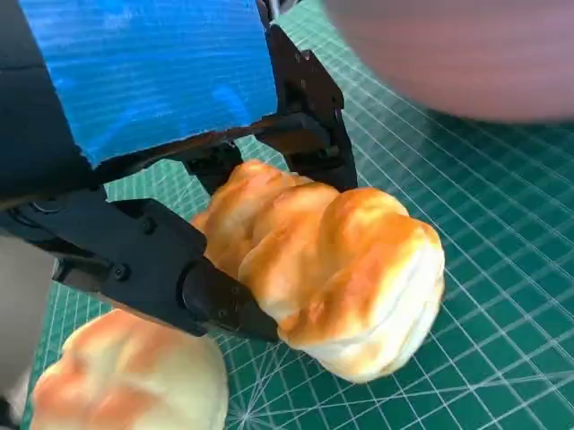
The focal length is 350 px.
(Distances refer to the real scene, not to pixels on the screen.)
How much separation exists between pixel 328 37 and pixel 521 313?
260 millimetres

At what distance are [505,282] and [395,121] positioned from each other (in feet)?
0.353

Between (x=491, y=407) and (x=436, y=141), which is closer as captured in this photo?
(x=491, y=407)

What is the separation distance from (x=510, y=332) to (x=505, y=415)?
2.5cm

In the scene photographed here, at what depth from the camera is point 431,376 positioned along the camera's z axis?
0.379 ft

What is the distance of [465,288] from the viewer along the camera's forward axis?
0.127 meters

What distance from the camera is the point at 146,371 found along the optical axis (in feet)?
0.396

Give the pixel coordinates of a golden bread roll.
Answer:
(332, 270)

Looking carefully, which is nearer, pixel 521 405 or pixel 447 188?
pixel 521 405

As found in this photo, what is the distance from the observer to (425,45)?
4.29 inches

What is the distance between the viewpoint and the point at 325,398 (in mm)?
126

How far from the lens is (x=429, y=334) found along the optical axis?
0.123 metres

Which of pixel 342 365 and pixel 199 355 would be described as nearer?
pixel 342 365

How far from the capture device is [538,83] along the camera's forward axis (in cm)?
10.8

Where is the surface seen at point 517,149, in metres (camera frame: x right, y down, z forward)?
(0.100, -0.030, 0.151)

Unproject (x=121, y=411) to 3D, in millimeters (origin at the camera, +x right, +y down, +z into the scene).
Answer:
(-53, 63, 112)

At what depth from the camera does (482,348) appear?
4.46 inches

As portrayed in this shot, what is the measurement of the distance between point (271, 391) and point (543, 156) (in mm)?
146
